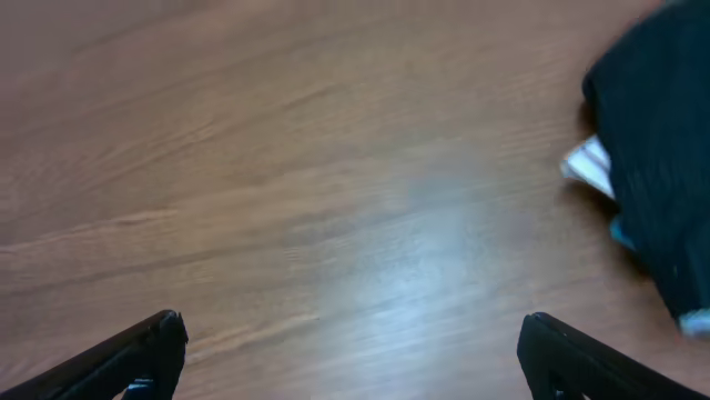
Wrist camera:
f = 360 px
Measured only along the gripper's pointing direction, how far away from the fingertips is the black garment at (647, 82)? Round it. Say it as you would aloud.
twenty-two centimetres

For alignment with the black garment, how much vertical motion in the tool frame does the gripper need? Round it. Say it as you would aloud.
up four centimetres

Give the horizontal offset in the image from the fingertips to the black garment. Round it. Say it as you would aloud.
right twenty-three centimetres

